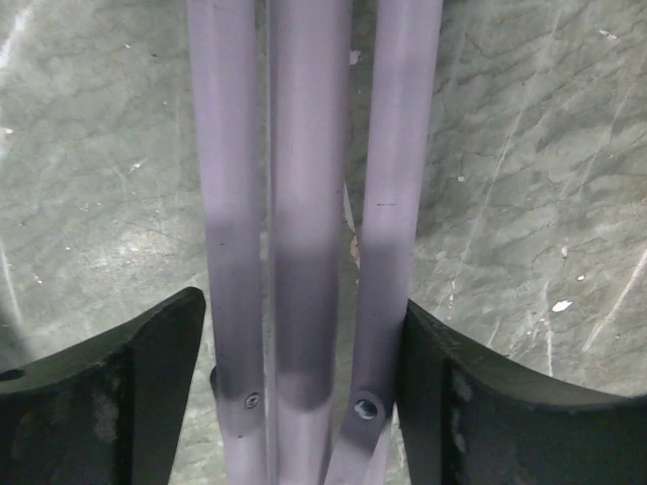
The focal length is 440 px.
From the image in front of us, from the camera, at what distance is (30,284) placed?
6.62 inches

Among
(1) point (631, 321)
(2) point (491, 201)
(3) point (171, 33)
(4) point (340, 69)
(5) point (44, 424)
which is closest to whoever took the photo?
(5) point (44, 424)

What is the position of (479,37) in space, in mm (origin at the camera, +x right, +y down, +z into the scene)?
(50, -66, 142)

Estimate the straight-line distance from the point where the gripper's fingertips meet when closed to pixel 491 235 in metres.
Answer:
0.085

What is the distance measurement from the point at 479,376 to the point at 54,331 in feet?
0.574

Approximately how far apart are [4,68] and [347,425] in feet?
0.499

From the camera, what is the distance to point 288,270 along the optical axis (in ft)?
0.367

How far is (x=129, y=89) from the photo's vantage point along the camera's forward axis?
0.139 m

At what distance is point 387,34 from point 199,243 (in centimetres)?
10.6

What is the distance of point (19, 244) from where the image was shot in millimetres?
160

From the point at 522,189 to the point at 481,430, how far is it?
0.125m

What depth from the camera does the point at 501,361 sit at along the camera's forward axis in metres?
0.088

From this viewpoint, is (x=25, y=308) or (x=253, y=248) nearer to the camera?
(x=253, y=248)

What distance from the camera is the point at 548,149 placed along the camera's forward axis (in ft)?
0.530

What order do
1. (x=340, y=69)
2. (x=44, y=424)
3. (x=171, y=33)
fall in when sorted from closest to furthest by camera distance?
1. (x=44, y=424)
2. (x=340, y=69)
3. (x=171, y=33)

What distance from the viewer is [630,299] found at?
0.198 metres

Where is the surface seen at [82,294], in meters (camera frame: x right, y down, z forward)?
(-0.097, 0.021, 0.172)

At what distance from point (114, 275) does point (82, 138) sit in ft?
0.178

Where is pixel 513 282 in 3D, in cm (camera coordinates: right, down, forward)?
(8.1, 1.7, 18.8)

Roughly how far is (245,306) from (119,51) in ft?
0.297

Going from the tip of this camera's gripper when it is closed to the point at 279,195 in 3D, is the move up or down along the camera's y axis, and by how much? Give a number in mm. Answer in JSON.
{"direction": "up", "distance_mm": 30}

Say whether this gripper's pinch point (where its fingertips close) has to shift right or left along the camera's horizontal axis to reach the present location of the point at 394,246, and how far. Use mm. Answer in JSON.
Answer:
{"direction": "right", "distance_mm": 28}

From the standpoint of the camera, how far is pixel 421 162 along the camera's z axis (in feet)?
0.339

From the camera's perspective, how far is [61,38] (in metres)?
0.131

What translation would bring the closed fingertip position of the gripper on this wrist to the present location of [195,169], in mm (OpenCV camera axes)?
(-35, -44, 4)

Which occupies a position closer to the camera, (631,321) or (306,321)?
(306,321)

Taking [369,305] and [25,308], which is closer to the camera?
[369,305]
